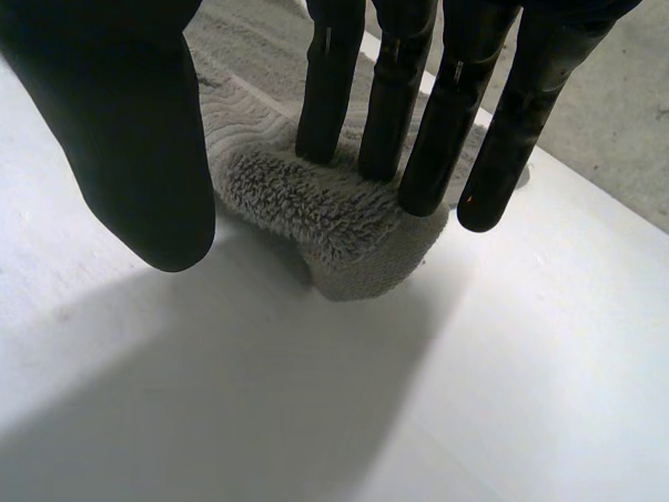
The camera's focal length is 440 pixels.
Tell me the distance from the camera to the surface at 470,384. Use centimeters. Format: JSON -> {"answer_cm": 20.4}
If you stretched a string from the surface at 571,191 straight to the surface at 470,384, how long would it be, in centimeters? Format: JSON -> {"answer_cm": 37.1}
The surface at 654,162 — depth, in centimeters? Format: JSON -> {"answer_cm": 52.5}
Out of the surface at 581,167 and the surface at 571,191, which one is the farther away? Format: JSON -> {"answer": "surface at 581,167"}
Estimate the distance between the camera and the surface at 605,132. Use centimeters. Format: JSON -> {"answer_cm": 54.0}
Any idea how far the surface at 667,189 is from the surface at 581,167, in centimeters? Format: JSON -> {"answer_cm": 9.8}
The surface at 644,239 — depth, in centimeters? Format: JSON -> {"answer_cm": 46.2}
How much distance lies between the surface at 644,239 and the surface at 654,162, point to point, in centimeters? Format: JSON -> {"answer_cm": 12.8}
